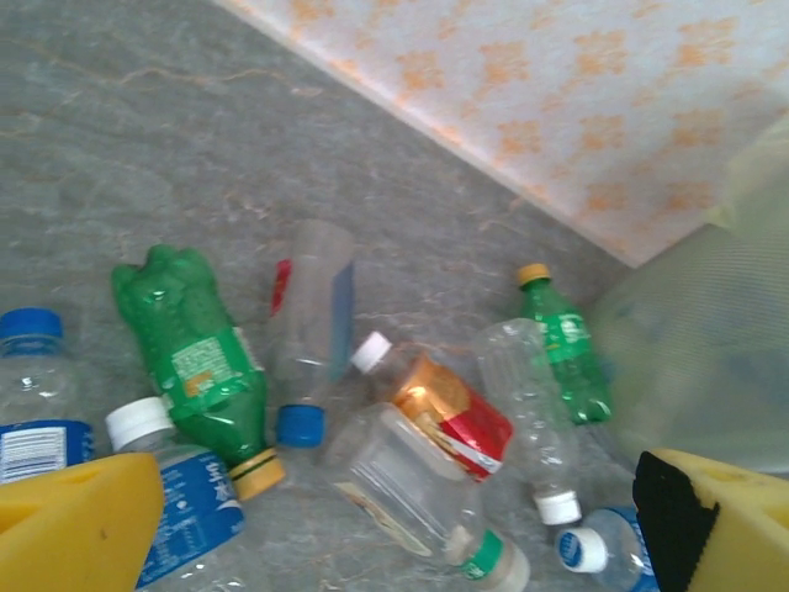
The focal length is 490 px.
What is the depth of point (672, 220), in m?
0.628
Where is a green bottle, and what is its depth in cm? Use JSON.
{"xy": [568, 344], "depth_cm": 43.7}
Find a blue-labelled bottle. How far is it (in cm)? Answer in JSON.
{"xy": [44, 438], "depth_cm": 23.2}
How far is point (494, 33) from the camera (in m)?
0.501
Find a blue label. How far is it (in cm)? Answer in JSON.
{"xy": [201, 517], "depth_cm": 24.0}
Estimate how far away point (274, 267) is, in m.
0.394
